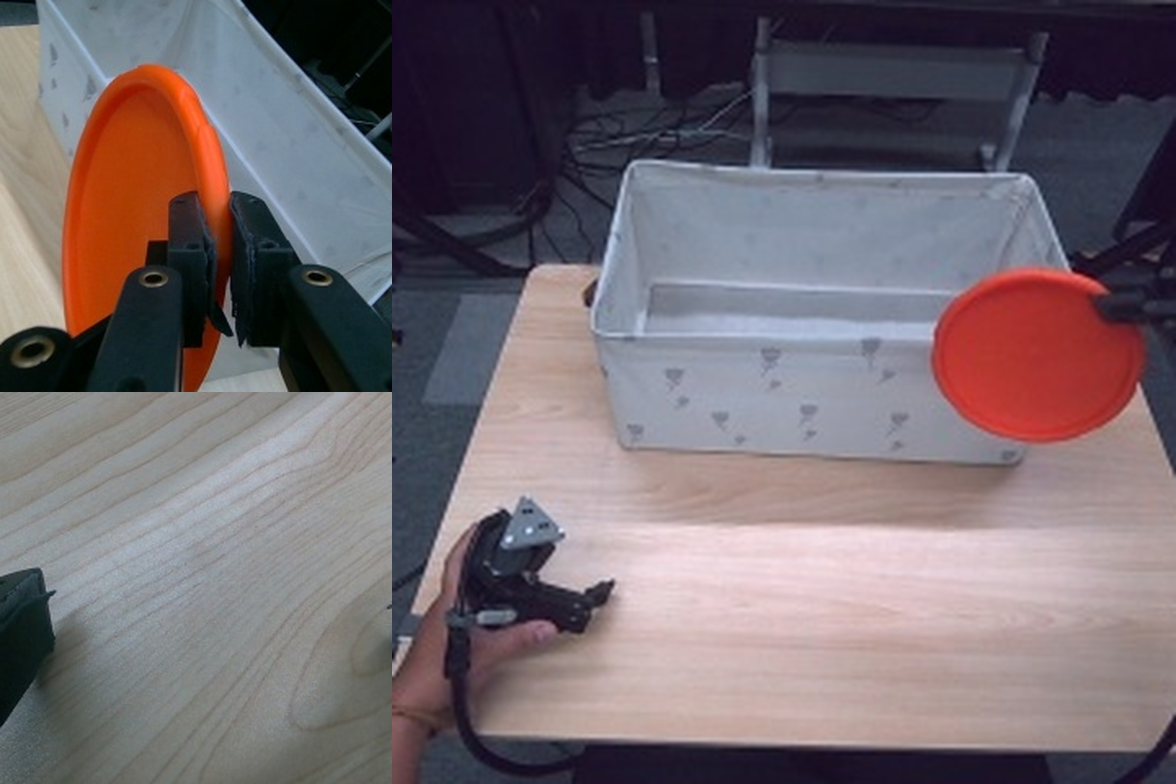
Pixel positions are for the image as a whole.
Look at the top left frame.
**How far into the scene is the plate located at (126, 203), counting from the camera? Report lengths in centimetres.**
21 cm

**the depth at pixel (384, 162)? Report lengths in centimetres.**
43 cm

**What's the distance from my viewpoint to the bin wall located at (296, 139)? Report lengths in centimetres.**
52 cm

**Depth to pixel (28, 49), please. Report lengths in centimetres.**
57 cm

**Of pixel (355, 208) and pixel (253, 119), is the latter farther from the camera?**
yep

